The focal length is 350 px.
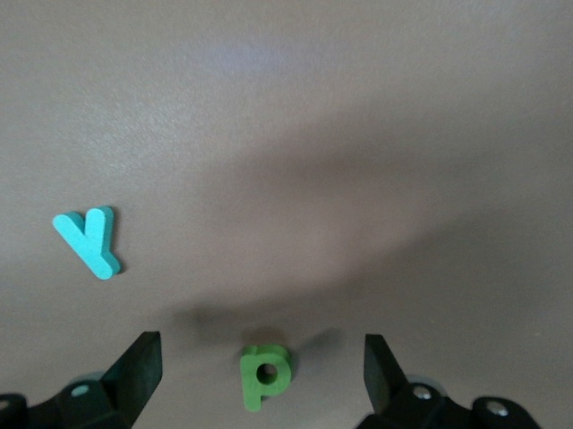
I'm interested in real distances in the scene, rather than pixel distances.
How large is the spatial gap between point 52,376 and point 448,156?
222 mm

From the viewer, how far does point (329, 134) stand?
0.494 ft

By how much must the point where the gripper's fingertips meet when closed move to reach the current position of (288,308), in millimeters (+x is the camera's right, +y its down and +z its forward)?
(11, -15, 4)

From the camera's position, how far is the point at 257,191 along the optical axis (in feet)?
0.512

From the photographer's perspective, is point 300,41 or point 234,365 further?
point 234,365

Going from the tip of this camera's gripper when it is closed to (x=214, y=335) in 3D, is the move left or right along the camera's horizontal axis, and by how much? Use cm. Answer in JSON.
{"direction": "left", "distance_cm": 2.6}

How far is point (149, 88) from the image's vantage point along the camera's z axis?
14.7cm

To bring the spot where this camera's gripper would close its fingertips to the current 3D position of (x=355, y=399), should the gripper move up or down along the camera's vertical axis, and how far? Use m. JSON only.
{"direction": "down", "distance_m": 0.036}

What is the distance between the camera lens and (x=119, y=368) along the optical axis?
0.119 meters

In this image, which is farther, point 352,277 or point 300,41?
point 352,277

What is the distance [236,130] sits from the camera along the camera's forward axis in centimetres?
15.1

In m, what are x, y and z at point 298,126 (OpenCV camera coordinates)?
(0.004, -0.039, 0.150)

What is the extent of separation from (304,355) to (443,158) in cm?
11.5

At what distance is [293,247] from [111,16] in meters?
0.124

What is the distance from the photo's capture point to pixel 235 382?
0.580ft

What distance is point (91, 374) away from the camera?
0.170 m

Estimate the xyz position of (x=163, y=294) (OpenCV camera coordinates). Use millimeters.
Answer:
(-61, 38, 167)

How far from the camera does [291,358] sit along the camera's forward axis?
174 millimetres

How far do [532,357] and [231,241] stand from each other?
162 millimetres

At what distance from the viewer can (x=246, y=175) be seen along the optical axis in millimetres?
155

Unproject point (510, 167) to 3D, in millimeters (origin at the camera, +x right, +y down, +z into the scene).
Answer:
(99, -22, 153)

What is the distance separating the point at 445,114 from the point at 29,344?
227mm

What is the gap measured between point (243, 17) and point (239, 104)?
35 millimetres

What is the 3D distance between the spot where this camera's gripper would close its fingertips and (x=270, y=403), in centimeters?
4.2
